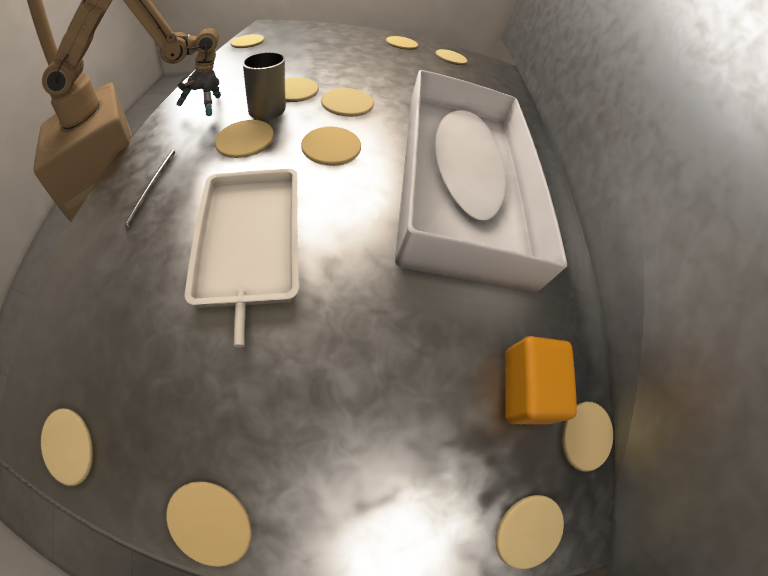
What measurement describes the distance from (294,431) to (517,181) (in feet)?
2.917

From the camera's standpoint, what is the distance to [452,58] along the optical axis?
129.6 centimetres

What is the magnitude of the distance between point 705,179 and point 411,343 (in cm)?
73.3

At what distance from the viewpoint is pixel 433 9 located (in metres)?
1.778

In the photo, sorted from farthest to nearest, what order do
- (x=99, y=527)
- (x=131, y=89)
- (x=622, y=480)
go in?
(x=131, y=89) → (x=622, y=480) → (x=99, y=527)

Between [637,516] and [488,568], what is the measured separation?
35.1 centimetres

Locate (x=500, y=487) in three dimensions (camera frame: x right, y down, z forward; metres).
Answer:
(0.223, 0.382, 0.528)

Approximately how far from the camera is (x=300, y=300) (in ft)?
2.099

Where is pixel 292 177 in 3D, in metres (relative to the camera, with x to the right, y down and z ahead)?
(-0.218, -0.264, 0.740)

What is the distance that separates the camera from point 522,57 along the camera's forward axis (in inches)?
54.60

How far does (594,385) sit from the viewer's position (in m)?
0.658

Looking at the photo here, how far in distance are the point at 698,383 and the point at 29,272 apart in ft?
9.641

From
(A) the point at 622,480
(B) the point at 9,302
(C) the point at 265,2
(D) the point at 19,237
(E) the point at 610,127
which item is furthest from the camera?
(C) the point at 265,2

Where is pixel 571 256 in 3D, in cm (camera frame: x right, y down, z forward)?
(52.9, -8.9, 82.9)

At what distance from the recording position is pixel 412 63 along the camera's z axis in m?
1.216

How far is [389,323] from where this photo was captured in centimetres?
64.9

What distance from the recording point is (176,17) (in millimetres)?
1731

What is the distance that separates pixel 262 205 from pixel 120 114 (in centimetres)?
68.7

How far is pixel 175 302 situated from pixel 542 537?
882mm

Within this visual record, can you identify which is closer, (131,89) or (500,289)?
(500,289)

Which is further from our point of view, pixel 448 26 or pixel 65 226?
pixel 448 26

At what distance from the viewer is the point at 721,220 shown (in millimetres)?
395

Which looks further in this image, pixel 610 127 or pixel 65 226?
pixel 65 226
